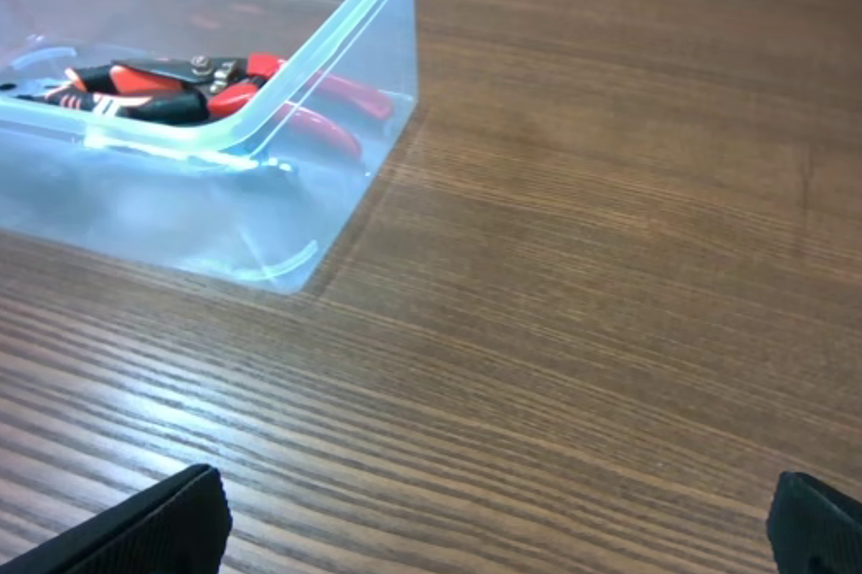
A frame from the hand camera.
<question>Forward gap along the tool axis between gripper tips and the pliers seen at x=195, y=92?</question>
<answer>26.9 cm</answer>
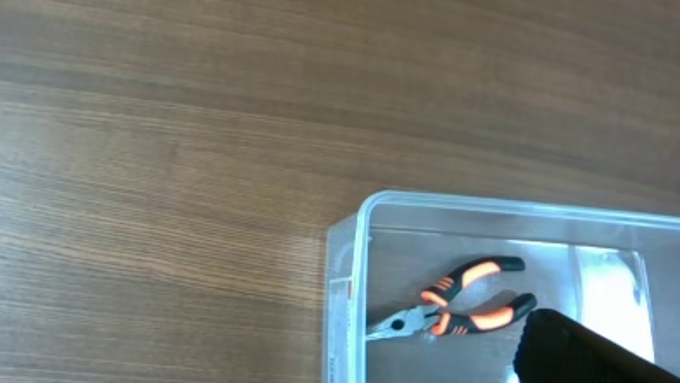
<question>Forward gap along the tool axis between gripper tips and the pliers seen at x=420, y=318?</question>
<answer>24.3 cm</answer>
